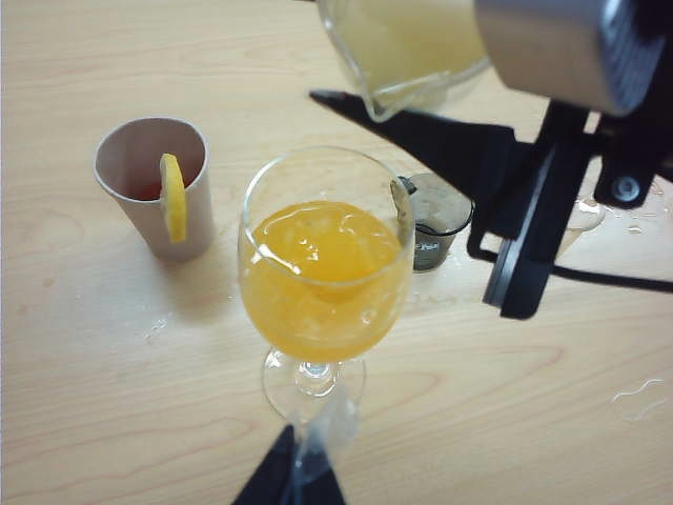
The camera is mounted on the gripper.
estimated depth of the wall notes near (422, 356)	not in view
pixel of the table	(636, 396)
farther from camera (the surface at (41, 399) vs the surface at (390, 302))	the surface at (41, 399)
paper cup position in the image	(153, 184)
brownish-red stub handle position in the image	not in frame
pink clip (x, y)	pink clip not found
